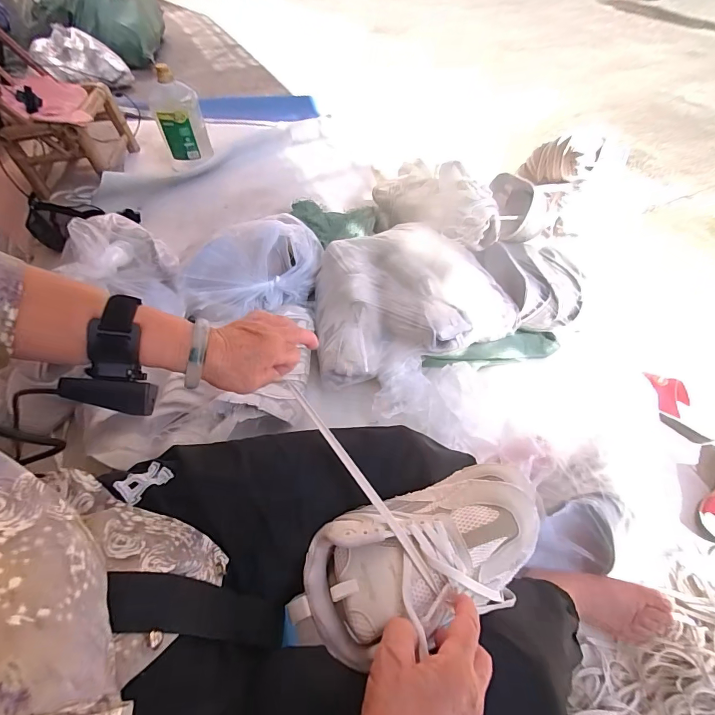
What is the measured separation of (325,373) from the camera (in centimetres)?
87.6

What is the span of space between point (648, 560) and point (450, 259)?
71.4 centimetres

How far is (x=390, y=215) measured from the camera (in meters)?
1.214

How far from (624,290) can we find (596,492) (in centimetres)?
66.0

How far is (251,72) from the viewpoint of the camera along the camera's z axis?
2.309m

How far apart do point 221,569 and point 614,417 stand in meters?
0.926

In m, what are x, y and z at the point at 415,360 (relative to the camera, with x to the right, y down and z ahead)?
(0.133, 0.007, 0.891)

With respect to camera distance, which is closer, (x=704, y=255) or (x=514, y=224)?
(x=514, y=224)

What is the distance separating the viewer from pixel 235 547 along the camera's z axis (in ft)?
1.088

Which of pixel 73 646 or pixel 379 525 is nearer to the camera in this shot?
pixel 73 646

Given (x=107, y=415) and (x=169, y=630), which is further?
(x=107, y=415)

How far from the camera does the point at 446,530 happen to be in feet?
1.142

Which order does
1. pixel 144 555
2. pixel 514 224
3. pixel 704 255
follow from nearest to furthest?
pixel 144 555 < pixel 514 224 < pixel 704 255

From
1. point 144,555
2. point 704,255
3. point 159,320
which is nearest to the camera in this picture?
point 144,555

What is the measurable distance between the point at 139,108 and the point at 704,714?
8.167 feet

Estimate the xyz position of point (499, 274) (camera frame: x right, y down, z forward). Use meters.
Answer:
(0.378, -0.222, 1.033)

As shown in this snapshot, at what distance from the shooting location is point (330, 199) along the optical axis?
145.3cm

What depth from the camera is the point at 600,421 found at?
2.991ft

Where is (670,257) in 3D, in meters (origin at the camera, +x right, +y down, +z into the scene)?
(1.073, -0.344, 1.330)

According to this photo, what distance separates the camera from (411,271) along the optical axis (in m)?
0.887

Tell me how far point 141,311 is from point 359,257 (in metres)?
0.640

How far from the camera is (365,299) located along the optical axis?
860 millimetres

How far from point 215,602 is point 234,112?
7.241 feet
